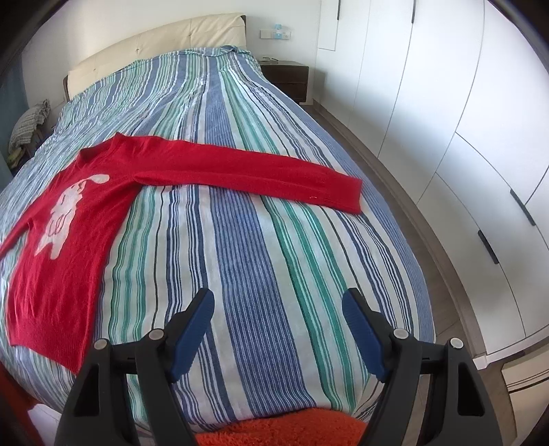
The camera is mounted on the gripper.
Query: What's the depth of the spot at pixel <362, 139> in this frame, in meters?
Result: 1.135 m
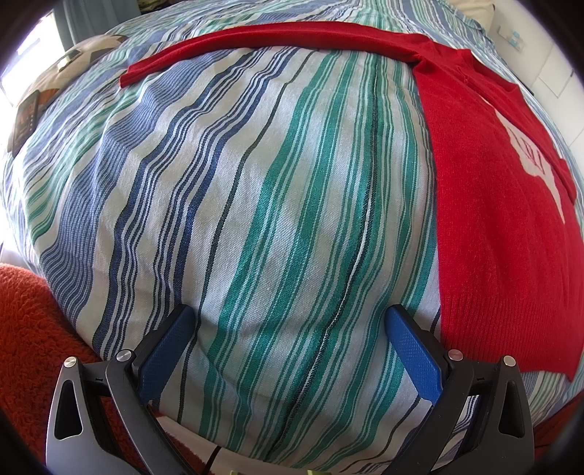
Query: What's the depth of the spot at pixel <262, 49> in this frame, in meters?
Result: 0.154 m
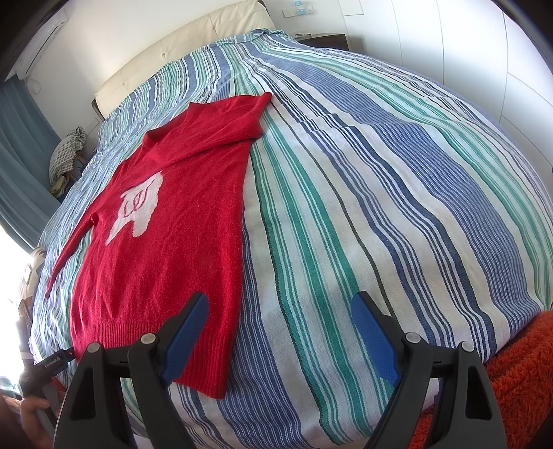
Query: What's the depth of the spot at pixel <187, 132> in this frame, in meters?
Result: 0.331 m
